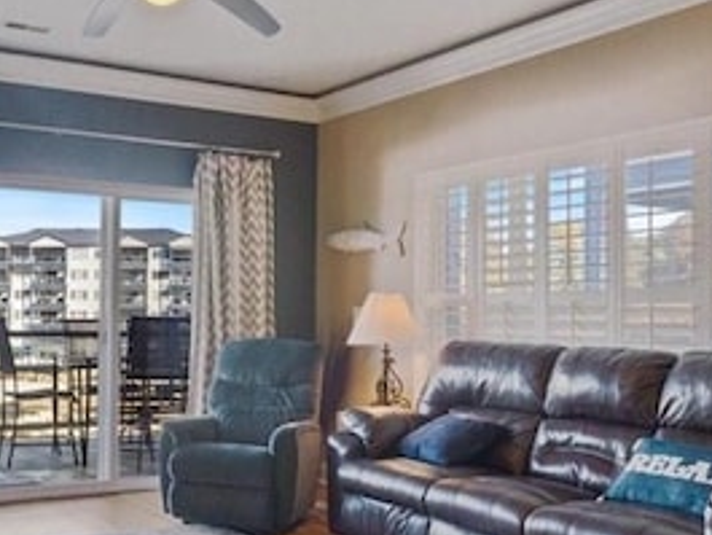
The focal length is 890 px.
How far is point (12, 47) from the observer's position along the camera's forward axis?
520 centimetres

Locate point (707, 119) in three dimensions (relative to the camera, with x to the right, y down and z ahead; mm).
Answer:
(1534, -646, 4528)

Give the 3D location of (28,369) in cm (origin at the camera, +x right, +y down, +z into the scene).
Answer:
(-217, 67, 561)

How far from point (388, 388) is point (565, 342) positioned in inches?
51.2

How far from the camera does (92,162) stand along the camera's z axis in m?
5.77

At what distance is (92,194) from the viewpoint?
5.85m

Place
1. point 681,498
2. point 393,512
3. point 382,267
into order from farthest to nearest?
point 382,267 > point 393,512 > point 681,498

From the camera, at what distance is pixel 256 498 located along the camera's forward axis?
473cm

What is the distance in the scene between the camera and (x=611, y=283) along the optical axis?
4853 mm

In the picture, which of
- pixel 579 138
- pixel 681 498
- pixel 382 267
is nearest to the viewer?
pixel 681 498

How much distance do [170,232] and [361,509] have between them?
2645 mm

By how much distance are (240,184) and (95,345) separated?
4.99 ft

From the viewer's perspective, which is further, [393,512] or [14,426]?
[14,426]

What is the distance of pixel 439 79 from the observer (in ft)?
19.1

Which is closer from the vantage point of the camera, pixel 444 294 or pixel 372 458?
pixel 372 458

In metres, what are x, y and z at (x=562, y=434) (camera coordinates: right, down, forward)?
(0.93, 0.79, 4.41)

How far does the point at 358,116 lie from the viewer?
6.48 meters

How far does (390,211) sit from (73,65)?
89.4 inches

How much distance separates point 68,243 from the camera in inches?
227

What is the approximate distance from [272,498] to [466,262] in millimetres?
1871

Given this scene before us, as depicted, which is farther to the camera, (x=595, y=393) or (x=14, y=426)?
(x=14, y=426)

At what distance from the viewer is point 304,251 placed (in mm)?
6750

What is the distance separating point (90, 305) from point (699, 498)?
3856 millimetres
